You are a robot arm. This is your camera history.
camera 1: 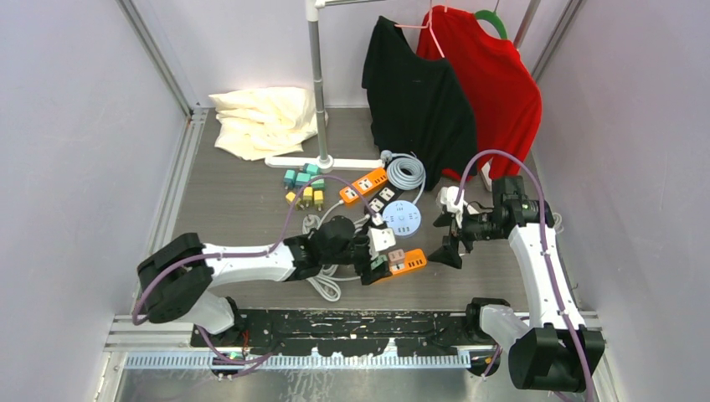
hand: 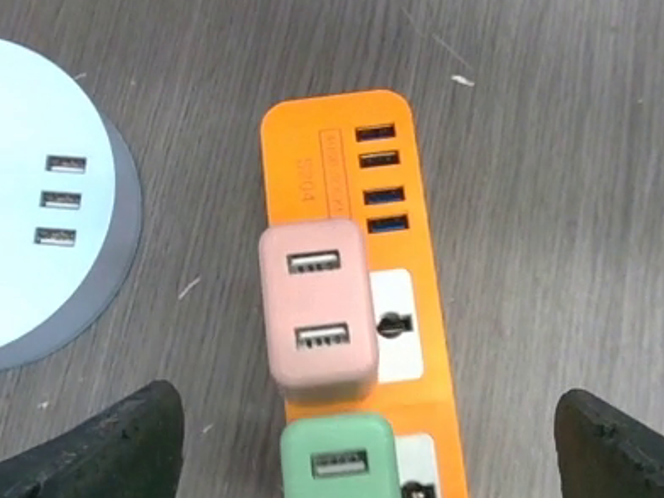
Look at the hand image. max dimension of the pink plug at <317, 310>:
4.1cm
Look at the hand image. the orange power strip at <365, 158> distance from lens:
23.1cm
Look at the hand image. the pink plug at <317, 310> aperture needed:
2.5cm
